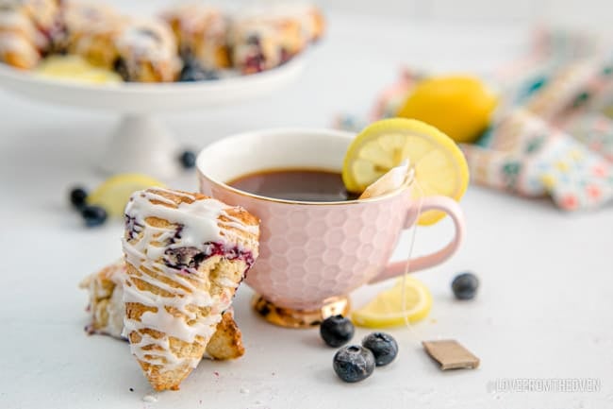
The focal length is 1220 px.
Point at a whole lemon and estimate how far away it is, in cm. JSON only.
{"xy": [452, 106], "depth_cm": 84.6}
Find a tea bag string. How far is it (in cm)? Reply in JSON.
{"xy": [409, 257], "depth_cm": 58.8}
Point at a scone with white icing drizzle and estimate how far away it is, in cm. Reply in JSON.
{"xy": [181, 277], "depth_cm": 51.2}
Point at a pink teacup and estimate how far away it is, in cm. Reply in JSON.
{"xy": [314, 230], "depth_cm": 54.9}
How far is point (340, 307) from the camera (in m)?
0.595
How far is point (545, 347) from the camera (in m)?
0.582
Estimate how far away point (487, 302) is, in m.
0.626
